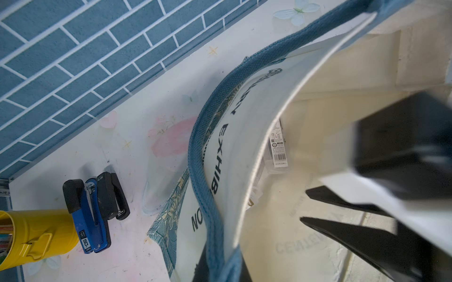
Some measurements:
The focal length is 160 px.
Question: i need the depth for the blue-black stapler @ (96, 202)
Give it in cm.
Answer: approximately 35.3 centimetres

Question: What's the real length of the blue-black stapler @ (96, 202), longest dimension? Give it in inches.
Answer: approximately 6.0 inches

